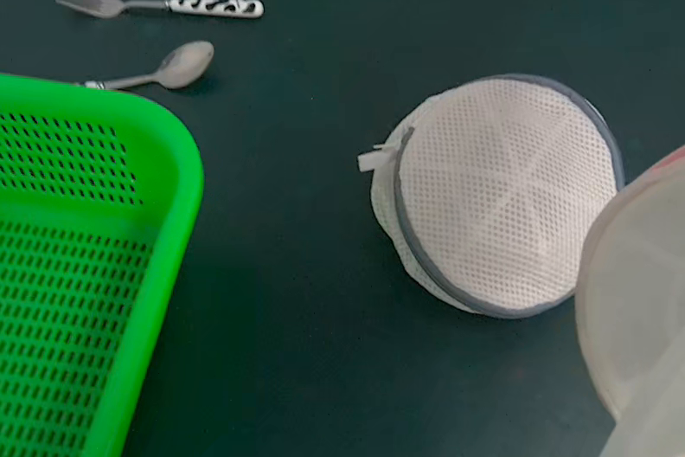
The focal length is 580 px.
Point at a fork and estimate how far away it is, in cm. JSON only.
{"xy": [103, 7], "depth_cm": 52.4}
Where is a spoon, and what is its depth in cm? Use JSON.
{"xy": [183, 64], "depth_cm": 48.4}
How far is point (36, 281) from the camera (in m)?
0.396
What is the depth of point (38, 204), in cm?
42.0
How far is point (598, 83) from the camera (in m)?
0.509
